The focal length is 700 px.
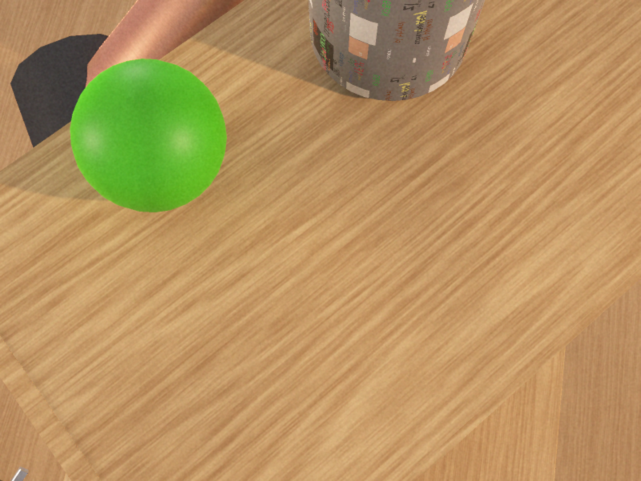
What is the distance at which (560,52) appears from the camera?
1.175ft

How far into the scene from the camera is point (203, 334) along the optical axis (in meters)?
0.32

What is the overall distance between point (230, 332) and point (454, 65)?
0.17 m

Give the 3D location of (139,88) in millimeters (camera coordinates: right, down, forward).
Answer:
(-73, -61, 280)

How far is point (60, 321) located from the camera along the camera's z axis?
32.0 cm

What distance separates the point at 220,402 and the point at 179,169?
0.10 m

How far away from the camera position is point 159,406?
0.31m

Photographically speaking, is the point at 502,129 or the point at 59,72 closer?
the point at 502,129

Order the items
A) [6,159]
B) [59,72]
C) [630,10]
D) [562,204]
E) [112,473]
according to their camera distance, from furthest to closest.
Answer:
[6,159], [59,72], [630,10], [562,204], [112,473]

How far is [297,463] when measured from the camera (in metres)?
0.30

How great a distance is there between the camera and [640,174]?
0.34 metres

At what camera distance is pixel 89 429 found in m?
0.31

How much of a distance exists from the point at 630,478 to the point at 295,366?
4.934 ft

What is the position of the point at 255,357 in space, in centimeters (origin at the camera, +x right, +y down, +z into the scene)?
(-2.9, 5.3, 31.5)

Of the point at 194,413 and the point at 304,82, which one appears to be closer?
the point at 194,413

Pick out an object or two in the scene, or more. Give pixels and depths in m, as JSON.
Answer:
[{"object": "ball", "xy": [148, 135], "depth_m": 0.277}]

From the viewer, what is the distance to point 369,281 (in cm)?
32.5

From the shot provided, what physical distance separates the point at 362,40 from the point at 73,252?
0.541ft
